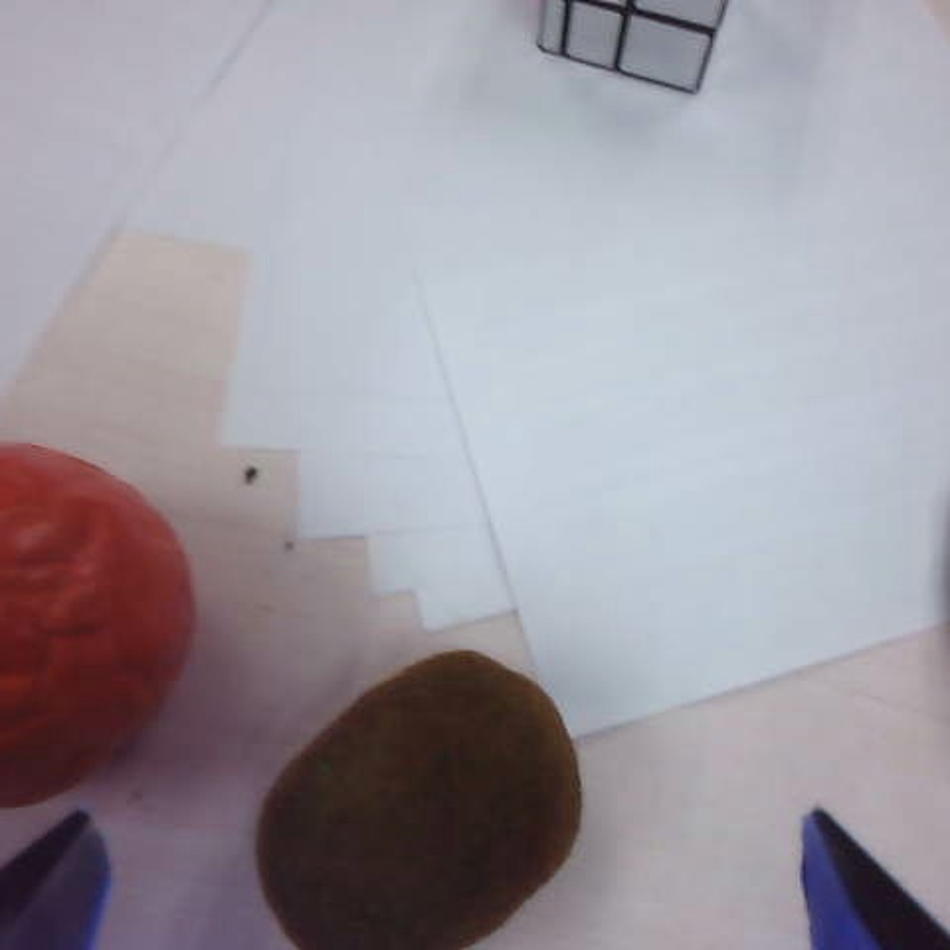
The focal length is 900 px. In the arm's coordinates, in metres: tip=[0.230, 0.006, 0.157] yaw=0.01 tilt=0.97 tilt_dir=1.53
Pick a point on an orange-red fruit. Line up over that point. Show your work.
Orange-red fruit: pixel (28, 624)
Spot straight below the gripper: (455, 842)
Gap right in the picture ~ -0.079 m
Gap up in the picture ~ 0.034 m
Picture right, in the arm's axes = (cos(yaw), sin(yaw)) = (cos(0.01), sin(0.01)) = (1.000, 0.010)
Picture up, in the arm's axes = (-sin(yaw), cos(yaw)) = (-0.010, 1.000)
Move = gap right * picture right + gap up * picture up = -0.079 * (1.000, 0.010) + 0.034 * (-0.010, 1.000) = (-0.079, 0.033) m
New position = tip + move = (0.230, 0.006) + (-0.079, 0.033) = (0.151, 0.039) m
Length of the move = sqrt((-0.079)**2 + 0.033**2) = 0.086 m
Lined up already (within 0.02 m)? 0.086 >= 0.02, so no
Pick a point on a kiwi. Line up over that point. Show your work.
Kiwi: pixel (420, 802)
Spot straight below the gripper: (455, 842)
Gap right in the picture ~ -0.008 m
Gap up in the picture ~ 0.007 m
Picture right, in the arm's axes = (cos(yaw), sin(yaw)) = (cos(0.01), sin(0.01)) = (1.000, 0.010)
Picture up, in the arm's axes = (-sin(yaw), cos(yaw)) = (-0.010, 1.000)
Move = gap right * picture right + gap up * picture up = -0.008 * (1.000, 0.010) + 0.007 * (-0.010, 1.000) = (-0.008, 0.007) m
New position = tip + move = (0.230, 0.006) + (-0.008, 0.007) = (0.222, 0.013) m
Length of the move = sqrt((-0.008)**2 + 0.007**2) = 0.011 m
Lined up already (within 0.02 m)? 0.011 < 0.02, so yes
